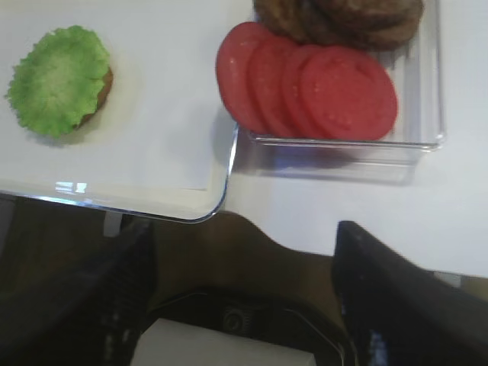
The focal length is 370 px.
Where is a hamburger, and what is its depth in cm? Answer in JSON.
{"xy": [62, 81], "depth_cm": 36.6}
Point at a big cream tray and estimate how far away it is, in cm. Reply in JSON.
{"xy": [217, 195], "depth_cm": 31.5}
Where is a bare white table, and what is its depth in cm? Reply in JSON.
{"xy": [457, 191], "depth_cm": 27.4}
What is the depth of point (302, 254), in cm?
29.4
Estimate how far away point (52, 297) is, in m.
0.07
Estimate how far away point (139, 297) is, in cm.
10.5
